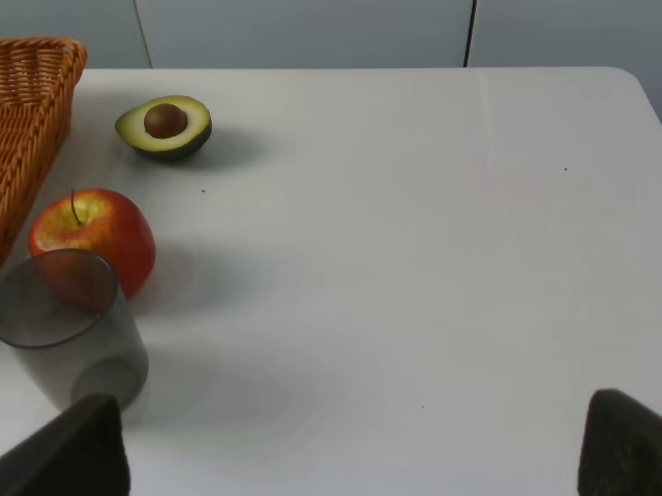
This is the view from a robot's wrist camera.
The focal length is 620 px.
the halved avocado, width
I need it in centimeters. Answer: 7.3cm
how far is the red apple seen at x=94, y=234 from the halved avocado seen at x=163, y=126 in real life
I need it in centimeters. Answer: 16.0cm
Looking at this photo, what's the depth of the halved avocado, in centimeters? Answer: 54.1cm
